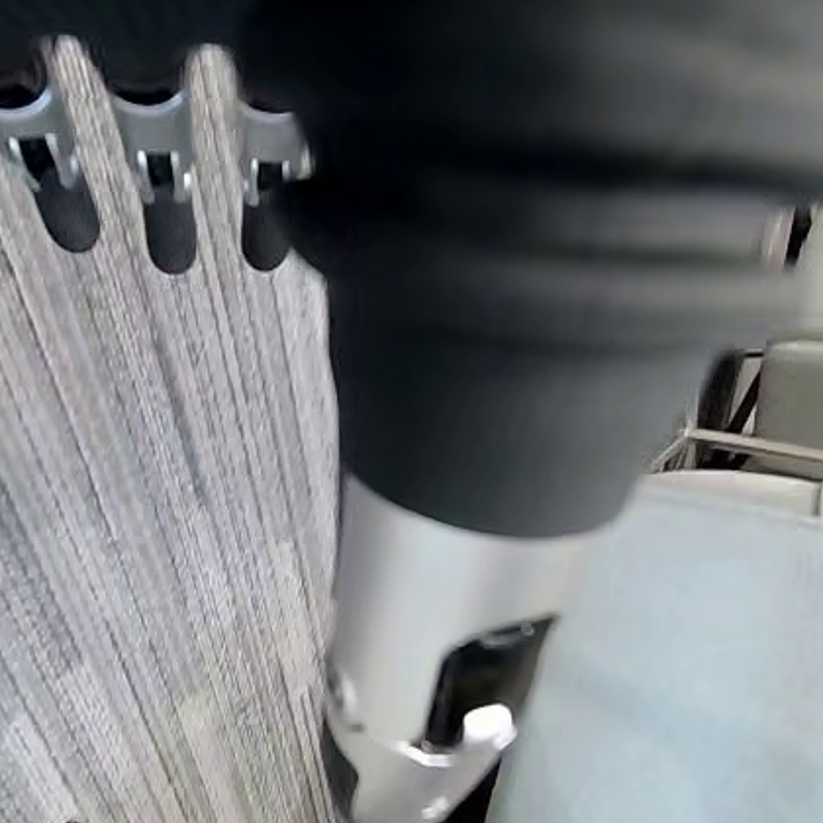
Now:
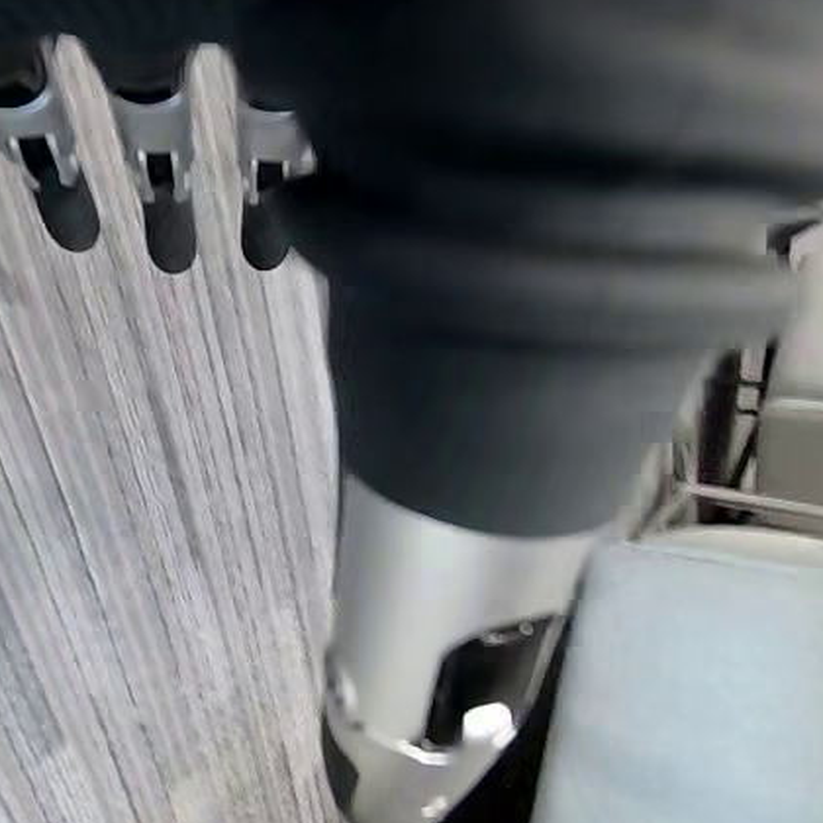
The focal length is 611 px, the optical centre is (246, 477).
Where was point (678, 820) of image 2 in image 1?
[642, 739]
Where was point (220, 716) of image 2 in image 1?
[223, 640]
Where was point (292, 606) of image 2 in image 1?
[290, 540]
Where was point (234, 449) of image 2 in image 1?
[235, 395]
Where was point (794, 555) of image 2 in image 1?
[772, 500]
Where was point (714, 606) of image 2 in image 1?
[690, 547]
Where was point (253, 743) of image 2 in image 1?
[253, 665]
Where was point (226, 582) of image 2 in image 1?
[228, 521]
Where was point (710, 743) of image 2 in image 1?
[675, 672]
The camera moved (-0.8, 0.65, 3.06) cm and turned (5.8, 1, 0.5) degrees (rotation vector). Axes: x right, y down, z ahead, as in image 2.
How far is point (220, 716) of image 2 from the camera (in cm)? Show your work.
In image 1: (223, 640)
Lens distortion: small
With the camera's turn undone = (223, 640) rotated by (-5.8, -1, -0.5) degrees = (213, 709)
Shift in x = 213 - 220 = -7 px, too small to triangulate
Depth by eye: about 50.3 cm
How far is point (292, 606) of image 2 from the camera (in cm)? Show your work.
In image 1: (290, 540)
Lens distortion: small
With the camera's turn undone = (290, 540) rotated by (-5.8, -1, -0.5) degrees = (281, 603)
Shift in x = 281 - 292 = -11 px
Pixels from centre = 281 - 246 = 35 px
Depth = (focal length * move right - pixels from centre * move ahead) / shift = (611 * (-0.8) - 35 * 3.06) / (-11) = (-488.8 - 107.1) / (-11) = -595.9 / (-11) = 54.2 cm
